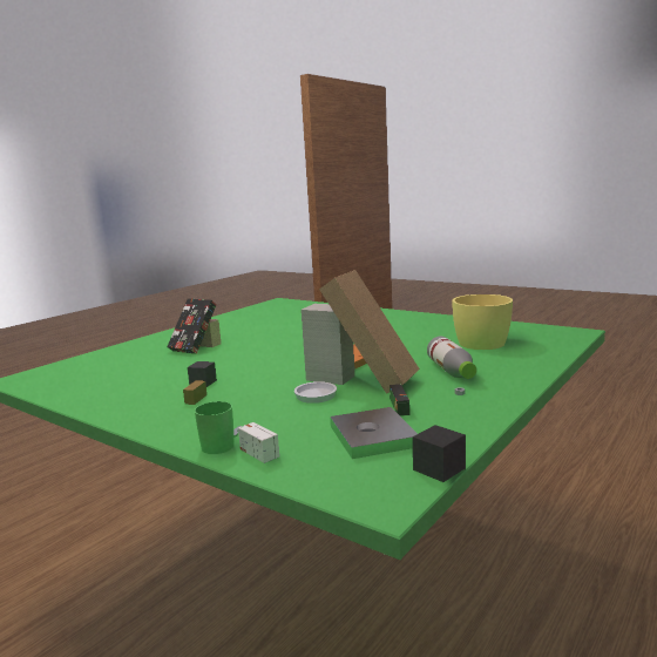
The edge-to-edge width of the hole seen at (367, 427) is 3.5 cm.
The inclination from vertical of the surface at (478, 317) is 3°.
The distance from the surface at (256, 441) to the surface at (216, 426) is 6.7 cm.
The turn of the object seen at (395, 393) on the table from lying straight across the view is 87°.
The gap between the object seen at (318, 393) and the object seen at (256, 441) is 16.9 cm.
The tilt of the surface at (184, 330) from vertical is 42°.
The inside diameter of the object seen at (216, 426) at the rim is 5.3 cm.
